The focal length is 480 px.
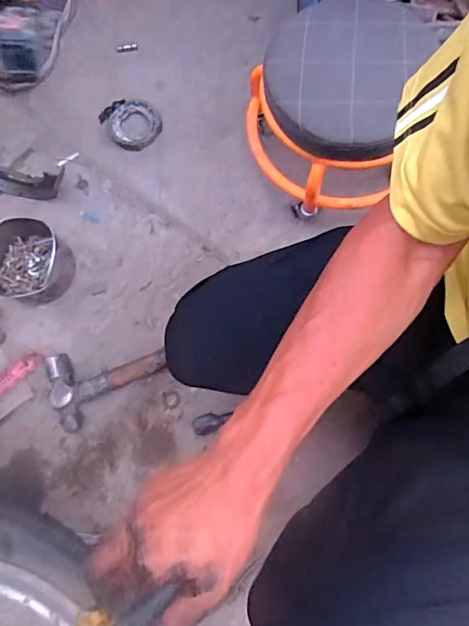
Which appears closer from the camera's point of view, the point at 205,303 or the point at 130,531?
the point at 130,531

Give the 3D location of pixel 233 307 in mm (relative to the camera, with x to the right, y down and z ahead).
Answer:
(1, -14, 660)

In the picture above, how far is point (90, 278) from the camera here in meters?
0.88

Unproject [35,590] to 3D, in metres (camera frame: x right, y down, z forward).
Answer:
(-0.193, 0.265, 0.530)

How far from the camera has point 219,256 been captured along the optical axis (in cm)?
85.9

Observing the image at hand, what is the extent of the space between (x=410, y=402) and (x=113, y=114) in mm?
760

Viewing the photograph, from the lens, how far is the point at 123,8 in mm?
945

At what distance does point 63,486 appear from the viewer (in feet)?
2.68

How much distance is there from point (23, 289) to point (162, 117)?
0.42 metres

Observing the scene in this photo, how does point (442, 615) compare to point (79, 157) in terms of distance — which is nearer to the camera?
point (442, 615)

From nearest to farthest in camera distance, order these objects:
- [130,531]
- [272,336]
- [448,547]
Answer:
[130,531] < [448,547] < [272,336]

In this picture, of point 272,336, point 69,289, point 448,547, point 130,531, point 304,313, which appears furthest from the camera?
point 69,289

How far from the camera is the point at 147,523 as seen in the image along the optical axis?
0.37 m

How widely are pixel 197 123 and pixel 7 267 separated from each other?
0.45 m

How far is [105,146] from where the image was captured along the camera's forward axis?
92.6 centimetres

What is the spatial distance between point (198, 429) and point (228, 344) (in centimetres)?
20.6

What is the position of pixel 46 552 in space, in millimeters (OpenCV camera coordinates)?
(-194, 241, 555)

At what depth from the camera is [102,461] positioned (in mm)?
828

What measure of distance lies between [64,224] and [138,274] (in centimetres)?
18.2

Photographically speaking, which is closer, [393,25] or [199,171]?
[393,25]

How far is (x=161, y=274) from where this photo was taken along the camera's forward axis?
0.86 metres

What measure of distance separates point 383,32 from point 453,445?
58.9 centimetres

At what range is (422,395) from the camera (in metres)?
0.57
